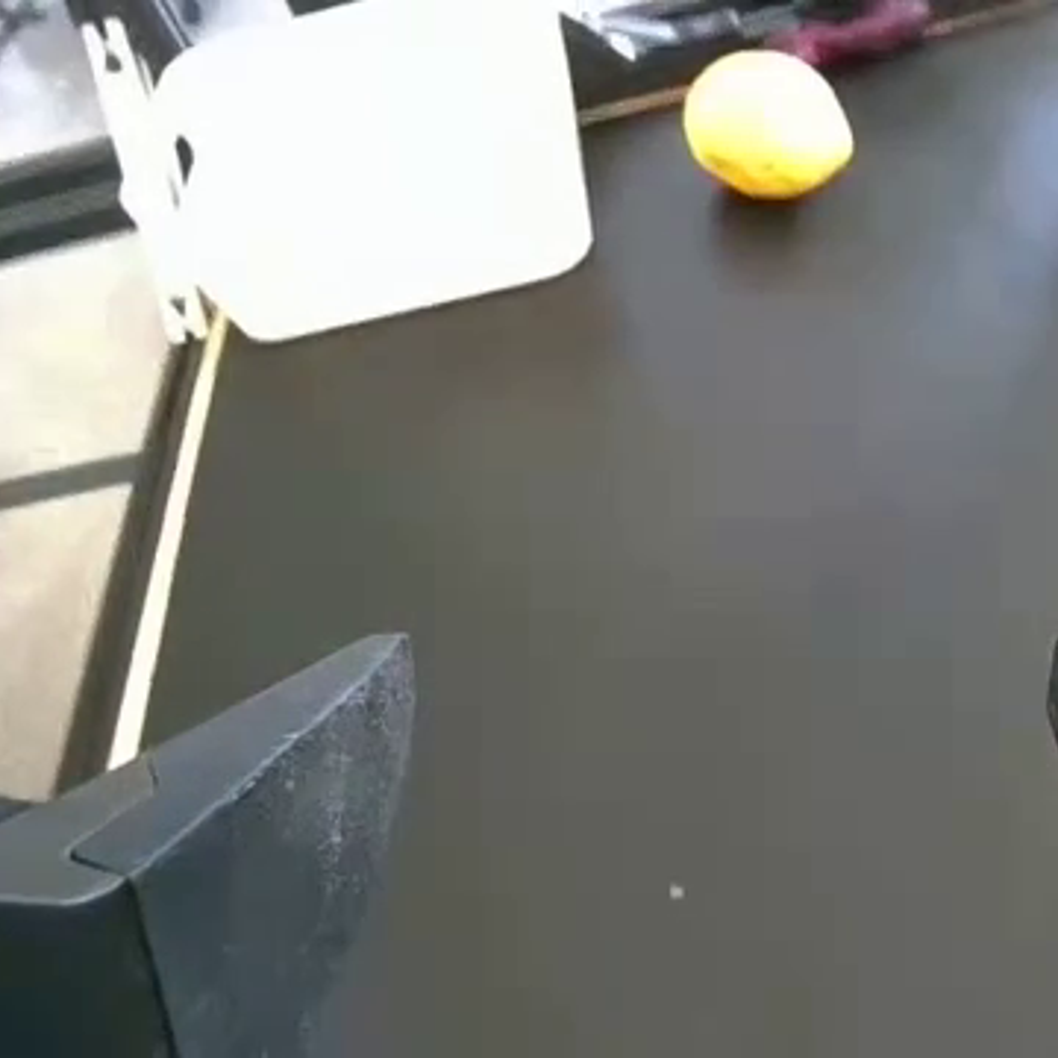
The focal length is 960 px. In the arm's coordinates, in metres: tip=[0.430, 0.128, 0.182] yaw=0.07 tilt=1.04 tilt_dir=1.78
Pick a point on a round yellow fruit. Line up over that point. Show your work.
Round yellow fruit: at (765, 119)
Where the gripper would land: (868, 1028)
Error right in the picture: about 0.002 m
Error up in the picture: about 0.357 m
Picture right, in the arm's axes = (cos(yaw), sin(yaw)) = (cos(0.07), sin(0.07)) = (0.998, 0.070)
Picture up, in the arm's axes = (-sin(yaw), cos(yaw)) = (-0.070, 0.998)
Move = error right * picture right + error up * picture up = 0.002 * (0.998, 0.070) + 0.357 * (-0.070, 0.998) = (-0.023, 0.356) m
Goal = tip + move = (0.430, 0.128) + (-0.023, 0.356) = (0.407, 0.484) m
Distance to move = sqrt((-0.023)^2 + 0.356^2) = 0.357 m
Lined up before the move (within 0.02 m)? 0.357 >= 0.02, so no
